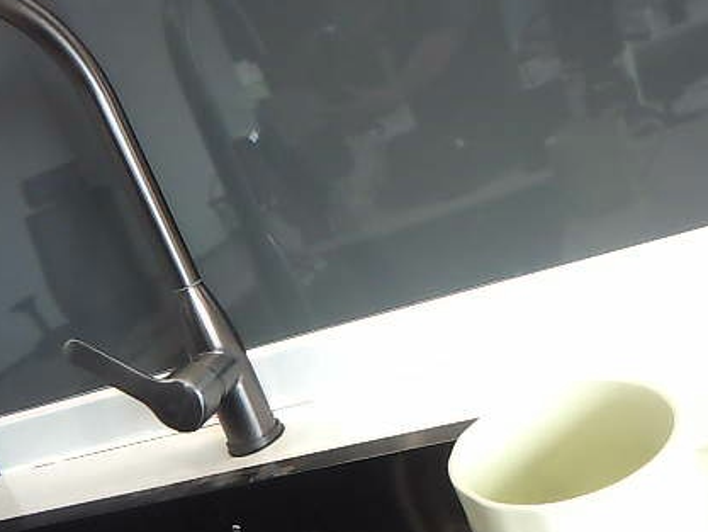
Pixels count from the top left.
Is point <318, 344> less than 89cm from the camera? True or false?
True.
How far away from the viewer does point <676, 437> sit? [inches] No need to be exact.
Roughly 10in from the viewpoint.
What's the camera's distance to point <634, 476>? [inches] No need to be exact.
It's 10in away.
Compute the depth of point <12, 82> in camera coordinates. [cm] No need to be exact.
Looks like 68cm.
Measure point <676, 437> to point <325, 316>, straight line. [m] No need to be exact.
Estimated: 0.44m.
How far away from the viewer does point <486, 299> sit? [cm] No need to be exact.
Estimated at 60cm.
